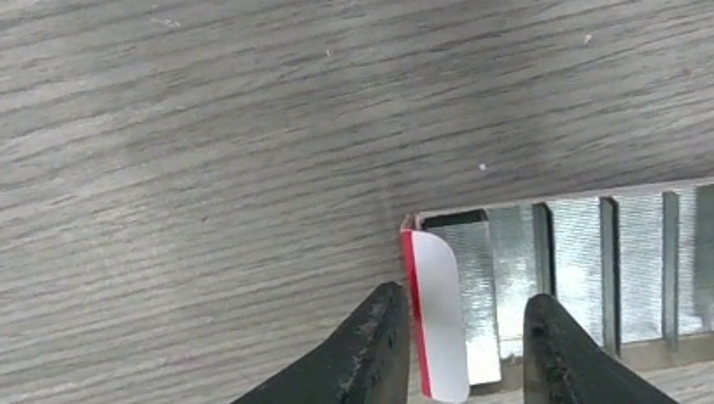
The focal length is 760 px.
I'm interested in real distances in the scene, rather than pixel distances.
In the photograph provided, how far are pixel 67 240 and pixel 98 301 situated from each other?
1.4 centimetres

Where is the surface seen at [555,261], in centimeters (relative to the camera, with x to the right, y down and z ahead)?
(4.1, 1.2, 15.2)

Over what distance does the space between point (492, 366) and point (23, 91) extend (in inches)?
4.15

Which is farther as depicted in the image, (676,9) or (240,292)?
(240,292)

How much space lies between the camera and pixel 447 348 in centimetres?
15.5

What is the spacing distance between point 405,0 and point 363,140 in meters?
0.028

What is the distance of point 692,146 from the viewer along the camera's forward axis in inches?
5.86

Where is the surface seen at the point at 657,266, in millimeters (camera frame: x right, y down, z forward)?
(64, 14, 153)

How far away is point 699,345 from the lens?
0.157 metres

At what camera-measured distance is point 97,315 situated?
0.163 metres

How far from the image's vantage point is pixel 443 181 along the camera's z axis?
153mm

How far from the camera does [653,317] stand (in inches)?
6.14

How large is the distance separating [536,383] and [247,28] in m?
0.084

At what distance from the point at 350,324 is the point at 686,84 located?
0.084m

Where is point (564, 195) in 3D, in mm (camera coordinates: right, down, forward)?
(43, -1, 152)

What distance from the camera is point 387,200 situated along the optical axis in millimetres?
154

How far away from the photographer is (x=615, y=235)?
0.491 ft

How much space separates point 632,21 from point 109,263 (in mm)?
114

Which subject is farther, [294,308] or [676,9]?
[294,308]

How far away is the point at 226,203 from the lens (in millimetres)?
155
